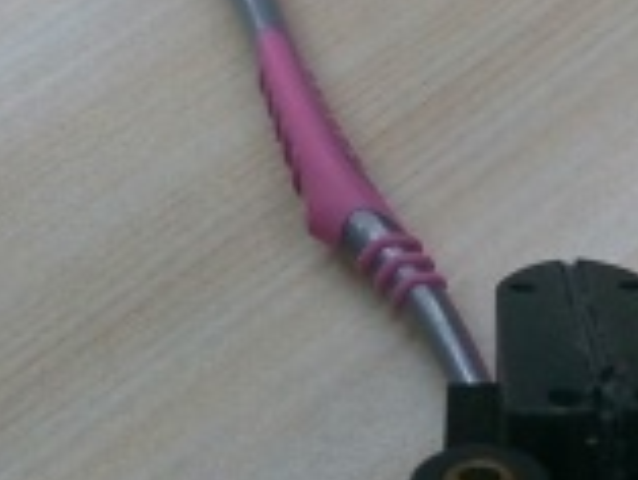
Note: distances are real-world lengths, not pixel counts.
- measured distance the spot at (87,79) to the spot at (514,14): 7 centimeters
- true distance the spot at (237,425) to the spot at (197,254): 3 centimeters
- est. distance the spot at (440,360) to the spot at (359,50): 6 centimeters
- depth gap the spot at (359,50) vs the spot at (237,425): 3 centimeters
